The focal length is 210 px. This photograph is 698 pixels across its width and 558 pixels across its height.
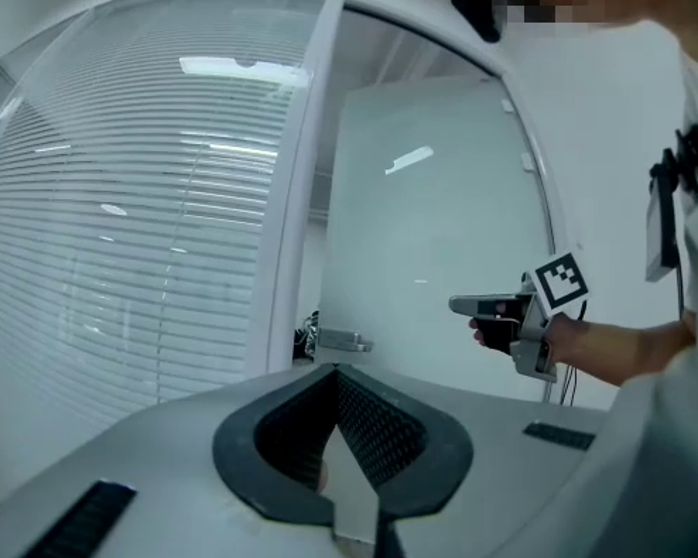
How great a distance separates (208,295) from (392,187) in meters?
0.718

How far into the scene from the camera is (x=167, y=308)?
0.264 meters

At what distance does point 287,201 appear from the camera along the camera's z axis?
31.8 cm

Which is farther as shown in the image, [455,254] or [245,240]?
[455,254]

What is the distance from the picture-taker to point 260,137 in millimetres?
317

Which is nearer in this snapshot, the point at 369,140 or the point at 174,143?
the point at 174,143

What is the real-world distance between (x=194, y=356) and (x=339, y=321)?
531 mm

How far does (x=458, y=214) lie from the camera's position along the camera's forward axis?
2.098 ft

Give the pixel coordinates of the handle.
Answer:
(342, 345)

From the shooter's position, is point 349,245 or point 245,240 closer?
point 245,240

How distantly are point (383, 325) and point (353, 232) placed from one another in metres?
0.359

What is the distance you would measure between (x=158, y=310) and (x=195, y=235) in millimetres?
135

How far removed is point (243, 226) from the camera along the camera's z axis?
0.304 metres

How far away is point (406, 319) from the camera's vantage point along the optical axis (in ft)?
2.186

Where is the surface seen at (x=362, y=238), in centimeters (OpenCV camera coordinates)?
(5.1, -15.2, 78.4)

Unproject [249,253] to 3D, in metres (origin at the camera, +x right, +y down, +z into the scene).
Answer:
(-0.153, -0.038, 0.305)

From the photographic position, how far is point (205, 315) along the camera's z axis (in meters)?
0.282

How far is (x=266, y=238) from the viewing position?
30.7 cm
